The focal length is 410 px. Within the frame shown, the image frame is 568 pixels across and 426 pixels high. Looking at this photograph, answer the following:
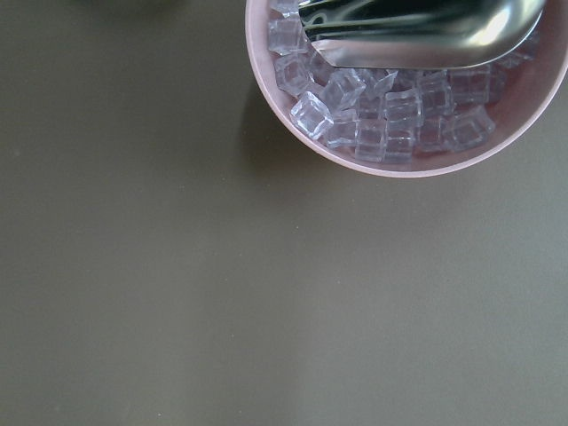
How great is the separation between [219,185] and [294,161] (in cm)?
6.7

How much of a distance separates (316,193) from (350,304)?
95 mm

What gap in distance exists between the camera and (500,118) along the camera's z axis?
0.885ft

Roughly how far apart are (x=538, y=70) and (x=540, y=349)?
0.21 meters

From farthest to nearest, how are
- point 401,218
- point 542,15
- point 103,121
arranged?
point 103,121
point 401,218
point 542,15

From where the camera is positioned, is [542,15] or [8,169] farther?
[8,169]

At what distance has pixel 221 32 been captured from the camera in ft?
1.16

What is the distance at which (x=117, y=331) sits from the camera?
0.35 metres

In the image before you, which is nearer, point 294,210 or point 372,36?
point 372,36

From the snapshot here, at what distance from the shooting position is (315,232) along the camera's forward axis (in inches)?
13.42

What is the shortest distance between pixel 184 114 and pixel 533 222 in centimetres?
30.1

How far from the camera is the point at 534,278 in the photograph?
1.062ft

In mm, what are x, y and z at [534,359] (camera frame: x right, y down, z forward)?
(197, 117, 322)

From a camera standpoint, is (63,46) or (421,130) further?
(63,46)

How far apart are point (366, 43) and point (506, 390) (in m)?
0.28

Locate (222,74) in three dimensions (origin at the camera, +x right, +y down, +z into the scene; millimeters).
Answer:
(-54, -117, 352)

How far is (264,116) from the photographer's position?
348 millimetres

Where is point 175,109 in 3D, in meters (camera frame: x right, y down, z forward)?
(-0.095, -0.088, 0.355)

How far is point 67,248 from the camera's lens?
14.21 inches

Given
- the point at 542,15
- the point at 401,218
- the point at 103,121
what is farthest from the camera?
the point at 103,121

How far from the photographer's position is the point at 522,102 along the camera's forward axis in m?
0.26

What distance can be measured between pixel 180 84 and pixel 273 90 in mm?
124

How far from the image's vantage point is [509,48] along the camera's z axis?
0.25m
